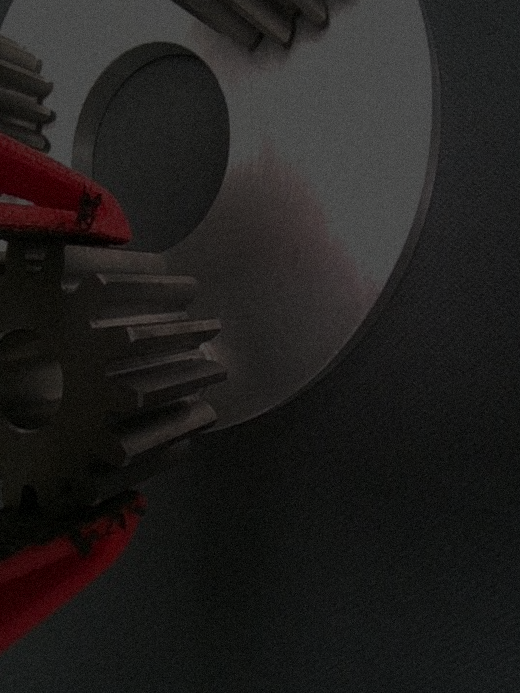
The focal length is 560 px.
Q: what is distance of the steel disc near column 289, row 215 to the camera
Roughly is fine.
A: approx. 12 cm
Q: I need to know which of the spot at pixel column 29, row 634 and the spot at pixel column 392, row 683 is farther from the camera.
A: the spot at pixel column 29, row 634
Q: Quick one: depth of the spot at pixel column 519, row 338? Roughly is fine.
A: approx. 10 cm
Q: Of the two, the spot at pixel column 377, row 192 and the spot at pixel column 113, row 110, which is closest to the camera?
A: the spot at pixel column 377, row 192
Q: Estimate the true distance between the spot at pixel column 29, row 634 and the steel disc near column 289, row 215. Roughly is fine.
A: approx. 15 cm
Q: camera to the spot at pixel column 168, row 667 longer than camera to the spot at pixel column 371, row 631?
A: yes
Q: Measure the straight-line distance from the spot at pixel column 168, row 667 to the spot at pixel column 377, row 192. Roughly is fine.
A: approx. 13 cm
